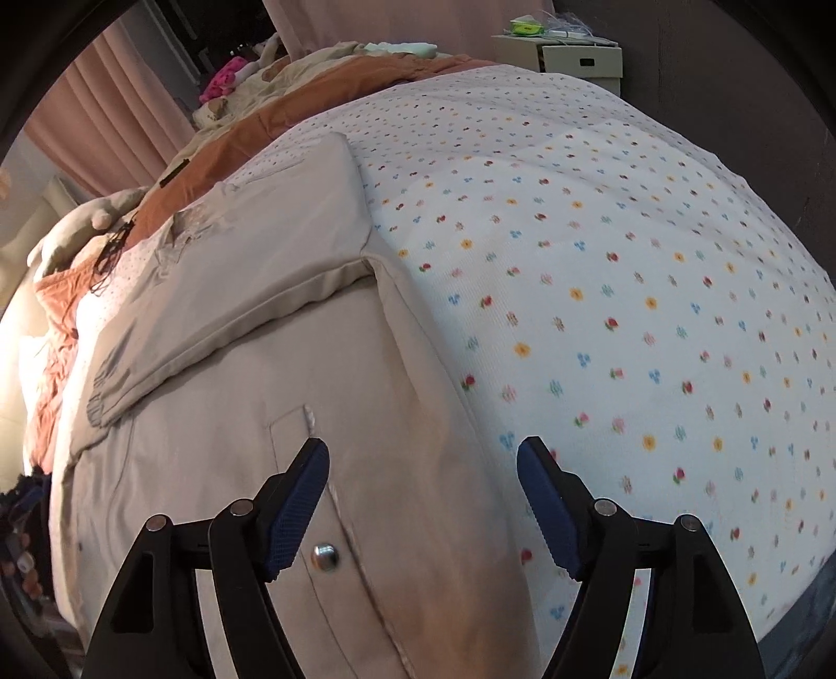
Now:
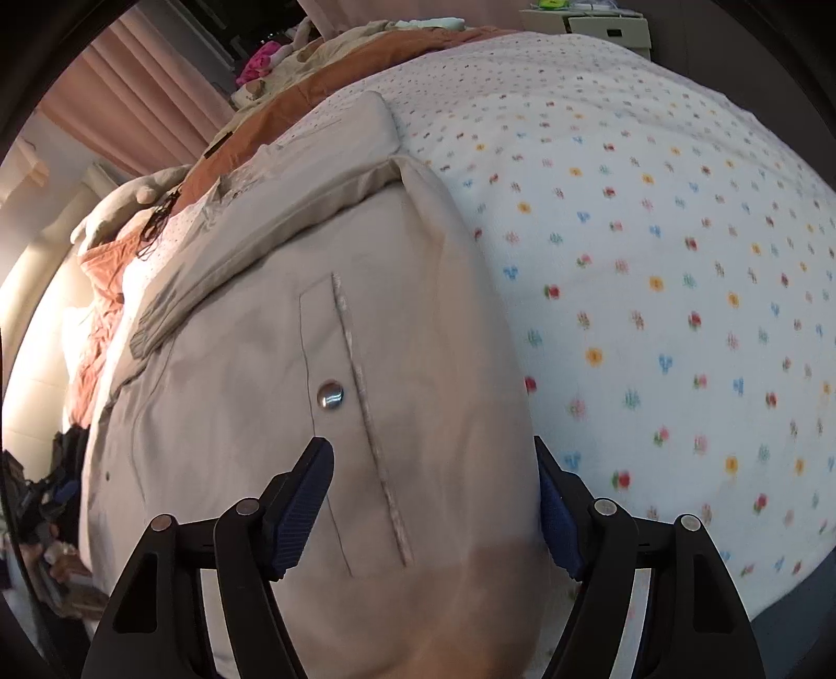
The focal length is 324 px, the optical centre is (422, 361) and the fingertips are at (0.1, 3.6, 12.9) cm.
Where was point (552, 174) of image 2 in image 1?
[551, 299]
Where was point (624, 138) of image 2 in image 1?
[628, 243]
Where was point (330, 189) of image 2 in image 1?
[293, 286]
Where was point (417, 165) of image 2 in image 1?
[394, 273]
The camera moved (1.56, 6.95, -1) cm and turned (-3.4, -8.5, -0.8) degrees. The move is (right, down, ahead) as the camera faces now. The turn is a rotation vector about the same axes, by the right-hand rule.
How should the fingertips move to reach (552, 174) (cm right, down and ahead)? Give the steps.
Same point in image 1: (551, 299)
Lens distortion: too large to triangulate
Estimated depth ≈ 15.8 cm
Right of the camera ≈ 7.8 cm
Down from the camera ≈ -11.1 cm
From the fingertips = (right, down, depth) - fingertips = (7.8, -11.1, 15.8) - (0.1, 3.6, 12.9) = (7.7, -14.7, 2.9) cm
If I closed now, would that point be between the fingertips? no
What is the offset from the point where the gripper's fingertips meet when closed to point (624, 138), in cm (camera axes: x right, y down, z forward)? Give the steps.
Same point in image 1: (628, 243)
Lens distortion: too large to triangulate
Estimated depth ≈ 14.8 cm
Right of the camera ≈ 13.8 cm
Down from the camera ≈ -15.1 cm
From the fingertips = (right, down, depth) - fingertips = (13.8, -15.1, 14.8) - (0.1, 3.6, 12.9) = (13.7, -18.7, 1.9) cm
If I closed now, would that point be between the fingertips? no
